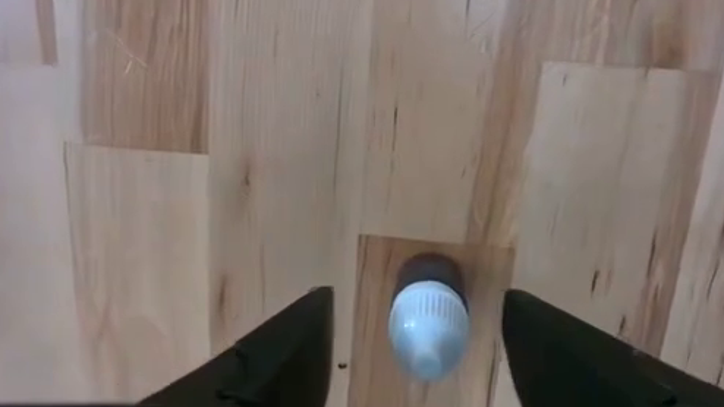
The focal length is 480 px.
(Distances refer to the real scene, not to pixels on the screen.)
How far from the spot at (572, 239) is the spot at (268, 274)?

86 mm

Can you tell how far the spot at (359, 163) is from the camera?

130 mm

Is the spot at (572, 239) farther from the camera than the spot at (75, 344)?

no

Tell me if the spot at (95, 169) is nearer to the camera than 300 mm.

yes

